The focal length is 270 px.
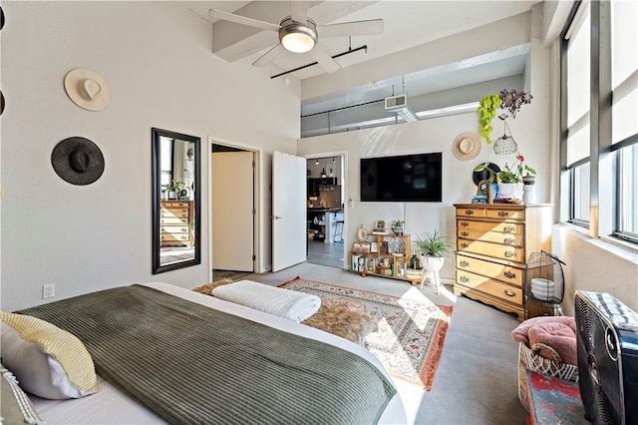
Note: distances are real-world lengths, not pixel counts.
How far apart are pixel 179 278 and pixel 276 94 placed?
11.3 feet

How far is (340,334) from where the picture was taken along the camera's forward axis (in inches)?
58.1

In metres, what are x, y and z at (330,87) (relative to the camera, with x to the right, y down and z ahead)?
(0.21, -2.34, 5.08)

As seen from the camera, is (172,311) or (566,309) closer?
(172,311)

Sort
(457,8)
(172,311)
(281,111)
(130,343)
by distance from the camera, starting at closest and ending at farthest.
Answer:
(130,343) < (172,311) < (457,8) < (281,111)

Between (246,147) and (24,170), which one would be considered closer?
(24,170)

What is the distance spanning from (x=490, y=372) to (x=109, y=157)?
3.91 metres

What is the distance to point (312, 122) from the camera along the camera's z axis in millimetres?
7488

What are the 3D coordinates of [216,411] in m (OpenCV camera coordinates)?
(-0.29, 0.56, 0.77)

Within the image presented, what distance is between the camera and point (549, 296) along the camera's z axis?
8.03 ft

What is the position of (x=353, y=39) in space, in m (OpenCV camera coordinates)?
(0.50, -2.50, 3.92)

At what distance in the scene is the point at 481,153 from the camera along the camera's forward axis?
12.3ft

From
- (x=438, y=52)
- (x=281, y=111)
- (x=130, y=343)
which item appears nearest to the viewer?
(x=130, y=343)

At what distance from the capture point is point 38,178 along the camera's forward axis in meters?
2.35

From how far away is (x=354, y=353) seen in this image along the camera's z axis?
1.11 meters

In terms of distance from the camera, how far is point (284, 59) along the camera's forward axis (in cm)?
451

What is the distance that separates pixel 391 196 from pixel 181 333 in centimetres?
378

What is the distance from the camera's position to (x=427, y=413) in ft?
5.21

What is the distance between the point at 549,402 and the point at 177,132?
13.2 ft

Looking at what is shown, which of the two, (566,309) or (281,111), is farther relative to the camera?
(281,111)

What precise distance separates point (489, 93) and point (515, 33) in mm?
1784

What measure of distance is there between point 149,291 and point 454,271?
12.5 ft

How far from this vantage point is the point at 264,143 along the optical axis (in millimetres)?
4676
